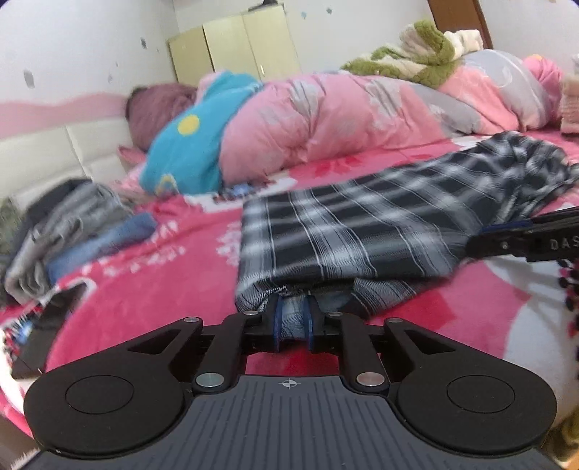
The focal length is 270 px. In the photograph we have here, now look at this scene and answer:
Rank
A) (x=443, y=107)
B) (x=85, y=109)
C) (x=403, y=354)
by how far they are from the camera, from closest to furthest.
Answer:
(x=403, y=354) < (x=443, y=107) < (x=85, y=109)

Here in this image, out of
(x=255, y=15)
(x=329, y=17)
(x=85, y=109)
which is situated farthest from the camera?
(x=329, y=17)

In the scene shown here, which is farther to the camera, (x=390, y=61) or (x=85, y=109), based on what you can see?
(x=85, y=109)

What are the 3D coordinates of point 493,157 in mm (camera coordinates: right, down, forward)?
(292, -116, 296)

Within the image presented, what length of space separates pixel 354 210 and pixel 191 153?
17.15 inches

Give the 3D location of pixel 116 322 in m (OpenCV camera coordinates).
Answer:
(-0.156, 0.076, 0.199)

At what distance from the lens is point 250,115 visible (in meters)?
0.554

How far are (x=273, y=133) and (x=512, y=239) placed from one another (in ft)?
1.641

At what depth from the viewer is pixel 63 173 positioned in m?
0.694

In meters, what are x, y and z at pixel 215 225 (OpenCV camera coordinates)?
(-0.110, -0.018, 0.385)

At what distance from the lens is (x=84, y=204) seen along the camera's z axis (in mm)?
386

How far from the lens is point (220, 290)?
21.7cm

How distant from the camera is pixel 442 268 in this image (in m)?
0.164

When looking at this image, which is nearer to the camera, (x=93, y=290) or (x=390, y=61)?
(x=93, y=290)

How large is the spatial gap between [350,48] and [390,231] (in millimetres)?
2797

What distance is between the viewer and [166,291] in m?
0.237

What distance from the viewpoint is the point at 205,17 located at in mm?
2020

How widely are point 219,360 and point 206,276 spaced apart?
187 mm

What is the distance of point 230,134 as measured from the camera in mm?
547

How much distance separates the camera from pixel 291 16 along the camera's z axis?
6.743 ft

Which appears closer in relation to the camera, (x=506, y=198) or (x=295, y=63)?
(x=506, y=198)

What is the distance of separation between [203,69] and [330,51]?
125.3 cm

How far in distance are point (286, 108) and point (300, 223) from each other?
39.6cm
